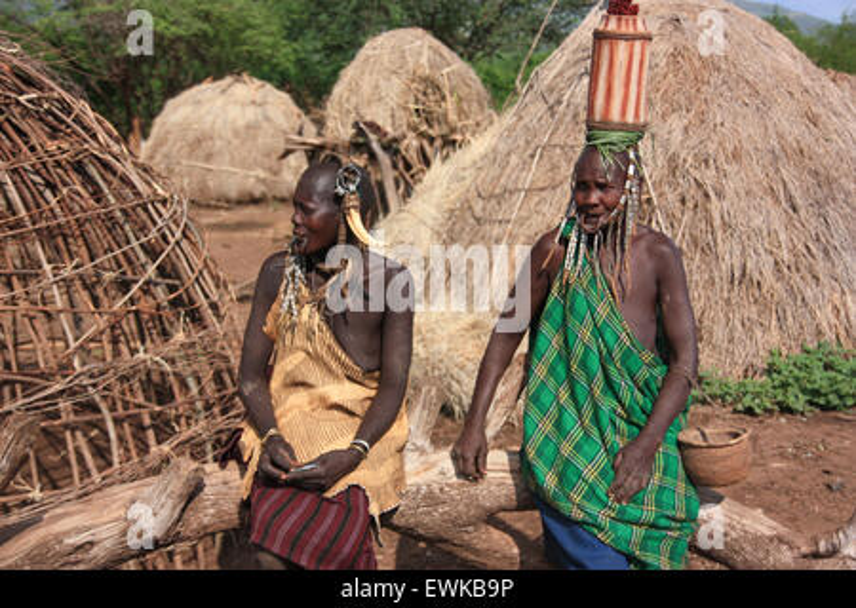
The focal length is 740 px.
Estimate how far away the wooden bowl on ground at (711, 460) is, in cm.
222.3
